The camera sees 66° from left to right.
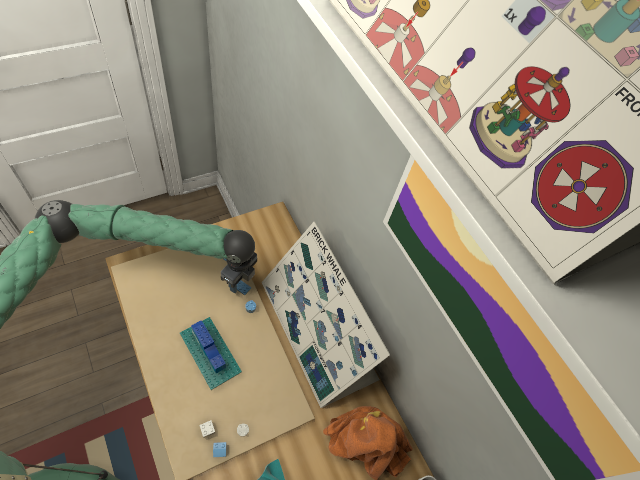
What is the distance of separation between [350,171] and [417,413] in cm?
65.1

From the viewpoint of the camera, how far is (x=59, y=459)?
6.127 ft

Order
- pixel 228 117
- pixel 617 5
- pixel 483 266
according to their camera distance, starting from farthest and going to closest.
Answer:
pixel 228 117 > pixel 483 266 > pixel 617 5

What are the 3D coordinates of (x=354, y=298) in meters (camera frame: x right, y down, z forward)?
(0.089, 0.151, 1.257)

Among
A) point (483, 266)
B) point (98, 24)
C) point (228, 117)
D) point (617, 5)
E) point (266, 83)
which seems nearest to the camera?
point (617, 5)

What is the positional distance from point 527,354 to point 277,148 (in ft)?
3.493

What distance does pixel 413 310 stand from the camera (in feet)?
3.637

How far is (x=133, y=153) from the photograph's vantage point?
7.388 ft

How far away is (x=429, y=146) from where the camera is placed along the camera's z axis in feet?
1.572

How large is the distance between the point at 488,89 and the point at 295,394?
109.3cm

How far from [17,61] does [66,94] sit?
0.695 feet

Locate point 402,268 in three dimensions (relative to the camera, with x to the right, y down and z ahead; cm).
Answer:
(18.4, 6.4, 109.1)

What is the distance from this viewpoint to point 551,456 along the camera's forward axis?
31.77 inches

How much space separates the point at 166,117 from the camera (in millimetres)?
2132

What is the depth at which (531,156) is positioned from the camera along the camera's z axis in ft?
1.368

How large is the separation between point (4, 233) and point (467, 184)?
94.44 inches

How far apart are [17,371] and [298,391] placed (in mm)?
1369

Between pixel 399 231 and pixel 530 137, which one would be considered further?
pixel 399 231

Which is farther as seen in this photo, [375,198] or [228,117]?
[228,117]

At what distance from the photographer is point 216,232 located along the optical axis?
127.9 cm

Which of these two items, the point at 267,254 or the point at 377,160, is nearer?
the point at 377,160

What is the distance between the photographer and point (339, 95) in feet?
3.595

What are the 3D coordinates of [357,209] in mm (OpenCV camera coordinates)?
(92, -75, 1203)
